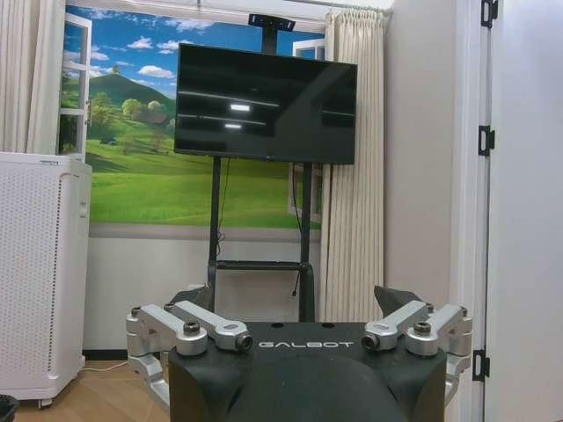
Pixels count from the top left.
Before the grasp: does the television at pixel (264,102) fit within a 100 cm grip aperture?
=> yes
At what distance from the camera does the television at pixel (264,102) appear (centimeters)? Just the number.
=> 179
